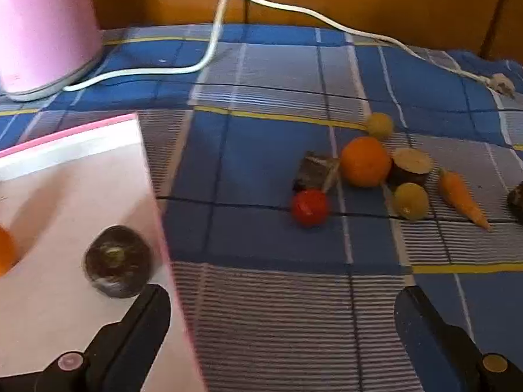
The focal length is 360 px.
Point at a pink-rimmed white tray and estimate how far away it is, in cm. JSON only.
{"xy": [51, 338], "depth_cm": 16.8}
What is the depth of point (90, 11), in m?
0.338
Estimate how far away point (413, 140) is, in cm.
32.8
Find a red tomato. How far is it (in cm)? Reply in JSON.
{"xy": [311, 206], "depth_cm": 23.8}
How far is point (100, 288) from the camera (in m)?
0.180
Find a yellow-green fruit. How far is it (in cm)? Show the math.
Location: (411, 200)
Endpoints: (410, 183), (410, 220)
Apparent size = 220 - 183 = 37 px
True size: about 2.8 cm
Depth = focal length * true size / apparent size = 360 * 2.8 / 37 = 27.2 cm
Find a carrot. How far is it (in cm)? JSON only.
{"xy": [461, 198], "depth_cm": 26.4}
